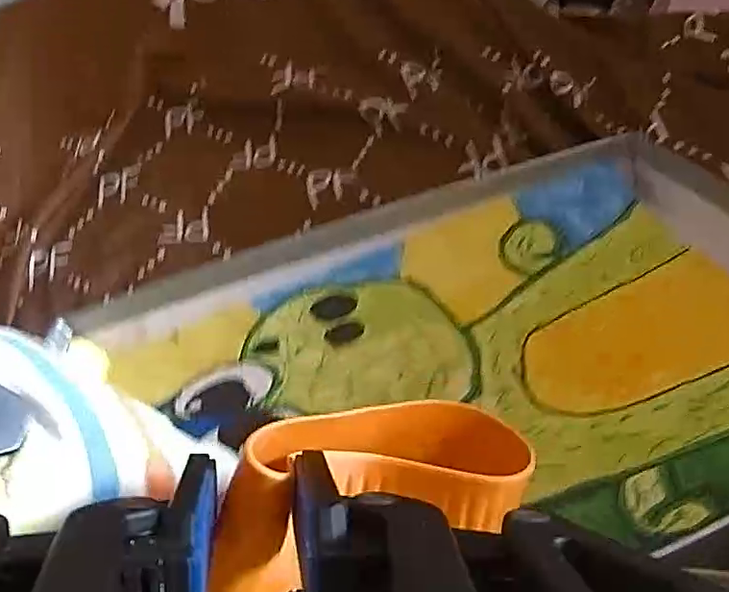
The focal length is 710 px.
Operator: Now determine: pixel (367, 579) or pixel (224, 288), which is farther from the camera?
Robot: pixel (224, 288)
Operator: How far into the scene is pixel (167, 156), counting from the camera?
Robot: 49.7 cm
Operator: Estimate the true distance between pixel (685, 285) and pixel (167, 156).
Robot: 36.0 cm
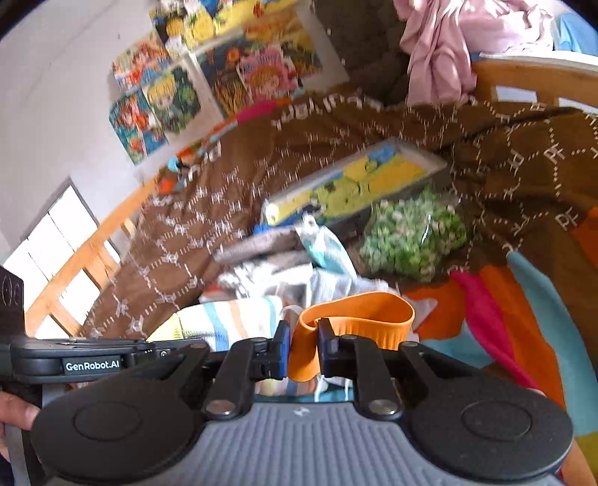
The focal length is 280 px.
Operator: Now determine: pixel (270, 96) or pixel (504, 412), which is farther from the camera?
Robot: pixel (270, 96)
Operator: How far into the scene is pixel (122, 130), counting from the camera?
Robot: 115.2 cm
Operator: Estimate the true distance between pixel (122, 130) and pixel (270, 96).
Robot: 82.9 cm
